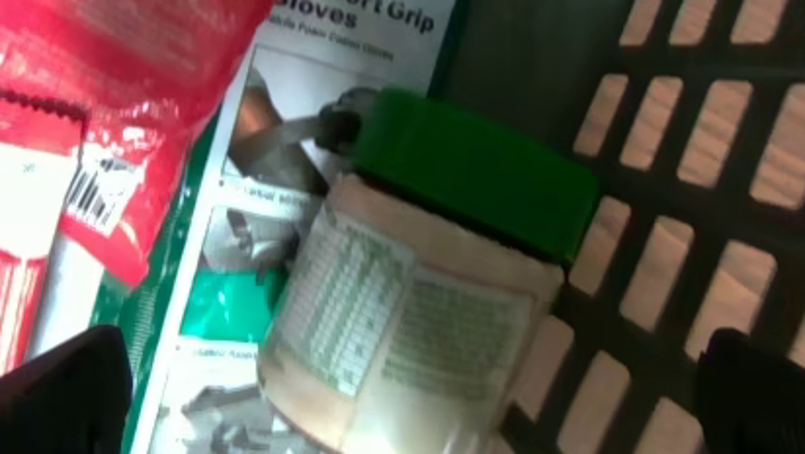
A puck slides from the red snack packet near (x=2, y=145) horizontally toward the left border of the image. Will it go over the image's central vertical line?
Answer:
No.
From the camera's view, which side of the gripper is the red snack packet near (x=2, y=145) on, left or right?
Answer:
Left.
